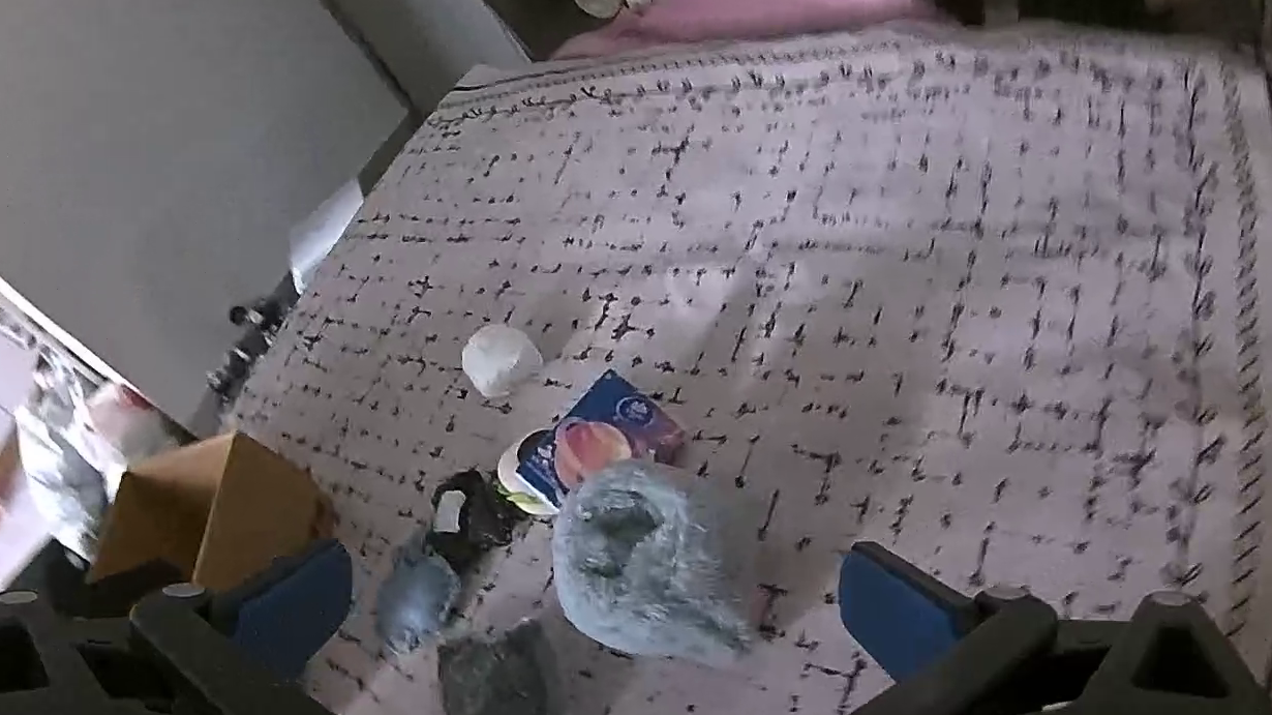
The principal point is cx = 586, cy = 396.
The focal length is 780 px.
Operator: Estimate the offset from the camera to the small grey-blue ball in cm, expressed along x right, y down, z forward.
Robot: (-9.3, 12.8, 40.3)
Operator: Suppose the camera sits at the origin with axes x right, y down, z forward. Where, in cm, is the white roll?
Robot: (-5.5, 0.1, 46.6)
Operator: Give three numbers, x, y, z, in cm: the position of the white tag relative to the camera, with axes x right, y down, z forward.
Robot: (-7.8, 8.4, 42.2)
